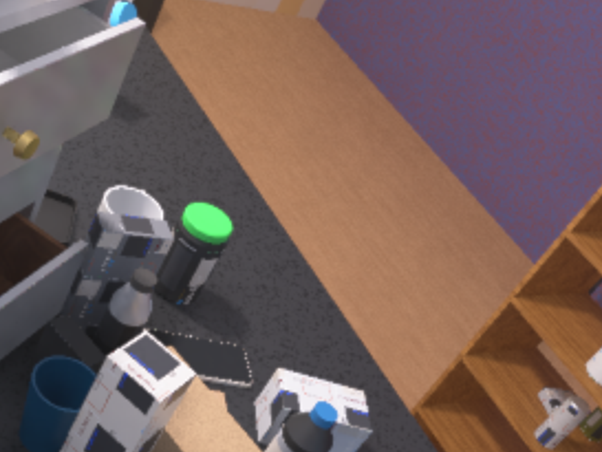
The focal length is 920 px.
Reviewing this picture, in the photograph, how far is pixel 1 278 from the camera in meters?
1.136

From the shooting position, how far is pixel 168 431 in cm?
98.5

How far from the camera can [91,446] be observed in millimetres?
918

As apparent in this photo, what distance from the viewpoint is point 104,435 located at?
0.903 metres

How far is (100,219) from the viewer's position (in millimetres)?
1064

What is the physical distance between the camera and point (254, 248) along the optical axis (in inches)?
58.60
